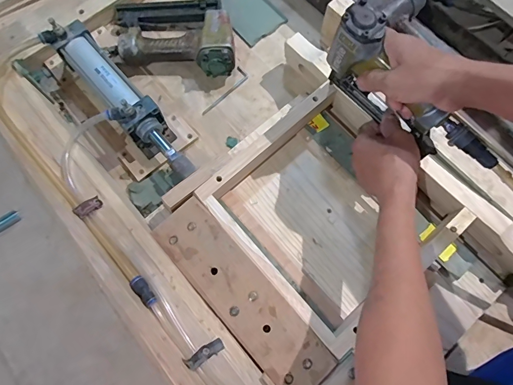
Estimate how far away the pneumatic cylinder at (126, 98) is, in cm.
56.9
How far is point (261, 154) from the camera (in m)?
0.497
